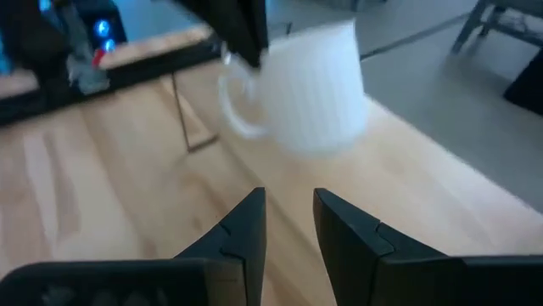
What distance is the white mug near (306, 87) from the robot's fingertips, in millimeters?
The white mug near (306, 87) sits 99 millimeters from the gripper's fingertips.

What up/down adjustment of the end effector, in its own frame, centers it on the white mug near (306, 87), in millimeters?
In the gripper frame, the vertical correction needed to align with the white mug near (306, 87) is 31 millimeters up.

